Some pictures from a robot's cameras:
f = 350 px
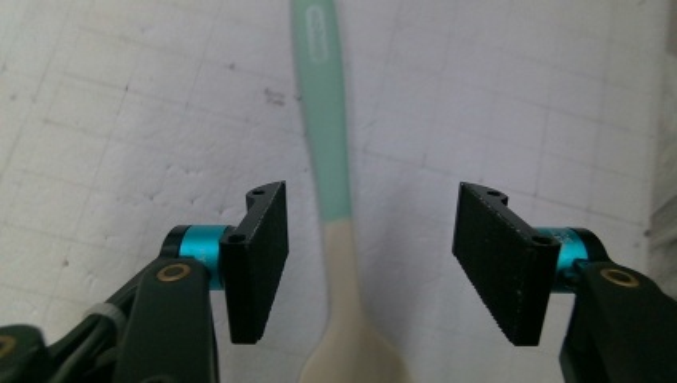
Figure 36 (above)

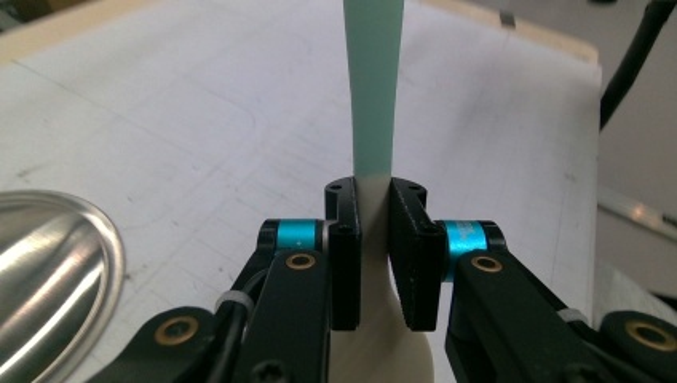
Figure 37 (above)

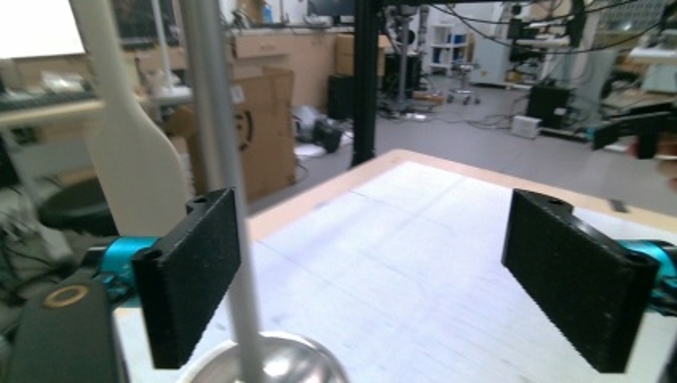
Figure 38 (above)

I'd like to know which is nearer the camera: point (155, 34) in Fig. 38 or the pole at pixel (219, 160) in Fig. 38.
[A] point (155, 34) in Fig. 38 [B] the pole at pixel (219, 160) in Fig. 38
B
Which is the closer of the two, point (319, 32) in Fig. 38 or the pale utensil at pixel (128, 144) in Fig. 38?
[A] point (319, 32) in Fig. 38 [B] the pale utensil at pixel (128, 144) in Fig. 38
B
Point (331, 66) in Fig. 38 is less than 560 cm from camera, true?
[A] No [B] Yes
B
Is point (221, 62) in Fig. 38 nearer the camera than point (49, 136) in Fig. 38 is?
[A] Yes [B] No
A
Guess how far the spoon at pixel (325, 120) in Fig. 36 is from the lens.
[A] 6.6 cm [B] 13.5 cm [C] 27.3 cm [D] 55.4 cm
B
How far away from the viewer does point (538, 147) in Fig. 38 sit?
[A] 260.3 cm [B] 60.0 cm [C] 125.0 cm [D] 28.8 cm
A
